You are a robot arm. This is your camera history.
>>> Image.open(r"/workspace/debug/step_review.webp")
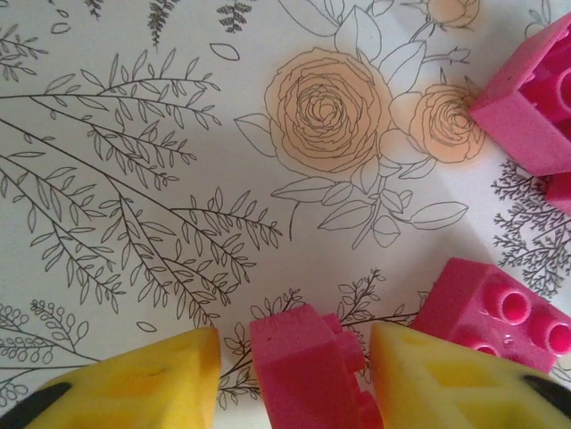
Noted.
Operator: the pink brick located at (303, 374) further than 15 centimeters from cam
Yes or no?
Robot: no
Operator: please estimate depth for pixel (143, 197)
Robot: 10.0 centimeters
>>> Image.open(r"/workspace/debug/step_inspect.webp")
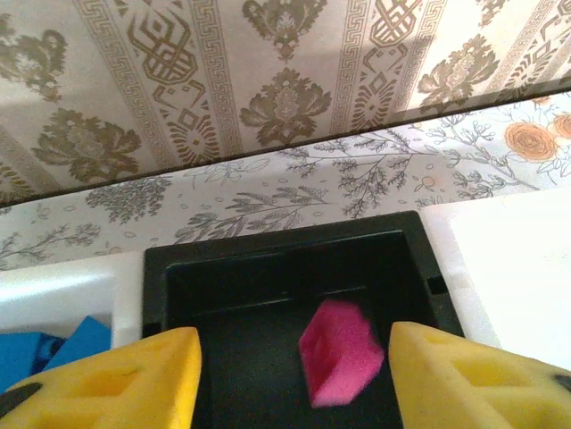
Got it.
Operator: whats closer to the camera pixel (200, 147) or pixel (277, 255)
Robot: pixel (277, 255)
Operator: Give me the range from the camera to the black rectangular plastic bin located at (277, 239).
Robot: 14.7 centimeters
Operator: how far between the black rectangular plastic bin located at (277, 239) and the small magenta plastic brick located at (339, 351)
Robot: 6.0 centimeters
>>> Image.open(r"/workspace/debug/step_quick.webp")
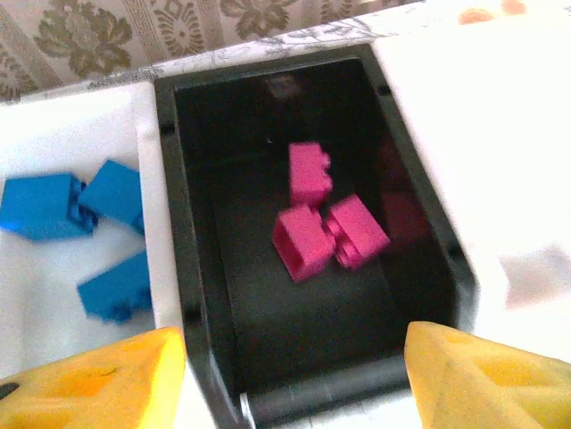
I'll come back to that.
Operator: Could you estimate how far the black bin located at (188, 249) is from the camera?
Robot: 14.6 centimeters
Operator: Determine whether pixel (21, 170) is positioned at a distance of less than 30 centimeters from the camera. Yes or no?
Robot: yes
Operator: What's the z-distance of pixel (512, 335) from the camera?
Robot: 16.7 centimeters
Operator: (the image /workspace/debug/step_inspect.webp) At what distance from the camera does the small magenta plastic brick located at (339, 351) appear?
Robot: 16.0 centimeters
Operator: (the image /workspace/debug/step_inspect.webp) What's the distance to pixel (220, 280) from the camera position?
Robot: 15.9 centimeters
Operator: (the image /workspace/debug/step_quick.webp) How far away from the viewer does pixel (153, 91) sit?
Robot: 17.8 centimeters
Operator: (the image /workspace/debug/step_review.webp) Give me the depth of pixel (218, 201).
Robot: 10.3 centimeters
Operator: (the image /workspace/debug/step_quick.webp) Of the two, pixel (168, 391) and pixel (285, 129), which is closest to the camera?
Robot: pixel (168, 391)
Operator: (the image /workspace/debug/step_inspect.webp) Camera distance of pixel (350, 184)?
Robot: 25.4 centimeters
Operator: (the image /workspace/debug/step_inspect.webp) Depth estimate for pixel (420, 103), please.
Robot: 29.0 centimeters
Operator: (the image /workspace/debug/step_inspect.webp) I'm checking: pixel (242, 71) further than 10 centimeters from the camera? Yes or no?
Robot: yes
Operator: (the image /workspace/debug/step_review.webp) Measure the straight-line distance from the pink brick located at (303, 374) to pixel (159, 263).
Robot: 5.3 centimeters
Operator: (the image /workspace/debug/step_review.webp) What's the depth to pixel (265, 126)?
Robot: 10.5 centimeters
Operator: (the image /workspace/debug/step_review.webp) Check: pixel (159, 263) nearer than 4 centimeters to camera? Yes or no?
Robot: no
